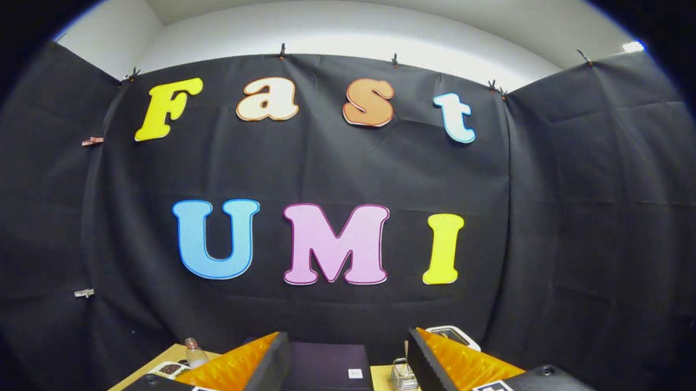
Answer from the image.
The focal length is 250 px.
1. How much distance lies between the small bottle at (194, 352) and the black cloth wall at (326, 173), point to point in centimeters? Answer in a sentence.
The estimated distance from the black cloth wall at (326, 173) to the small bottle at (194, 352) is 79.0 centimetres.
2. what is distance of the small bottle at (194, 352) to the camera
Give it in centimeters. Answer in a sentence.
From the viewpoint of this photo, the small bottle at (194, 352) is 46.2 centimetres away.
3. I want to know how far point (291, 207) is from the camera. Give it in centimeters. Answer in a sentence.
The distance between the lens and point (291, 207) is 84.0 centimetres.
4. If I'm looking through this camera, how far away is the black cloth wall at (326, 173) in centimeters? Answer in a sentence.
The black cloth wall at (326, 173) appears at a camera distance of 87.2 centimetres.
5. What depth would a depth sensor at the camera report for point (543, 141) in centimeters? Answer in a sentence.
The distance from the camera to point (543, 141) is 82.6 centimetres.
